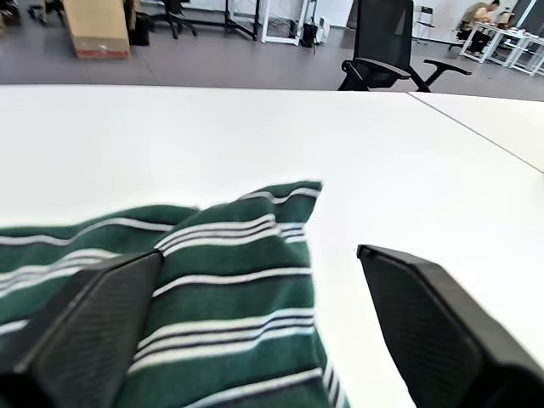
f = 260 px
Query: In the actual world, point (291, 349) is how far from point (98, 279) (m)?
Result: 0.081 meters.
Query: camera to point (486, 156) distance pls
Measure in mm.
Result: 351 millimeters.
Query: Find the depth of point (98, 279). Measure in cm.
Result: 6.6 centimeters.
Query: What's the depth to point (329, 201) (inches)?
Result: 8.3 inches.
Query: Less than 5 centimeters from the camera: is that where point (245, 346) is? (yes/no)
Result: No.
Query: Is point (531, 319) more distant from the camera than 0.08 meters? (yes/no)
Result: Yes.
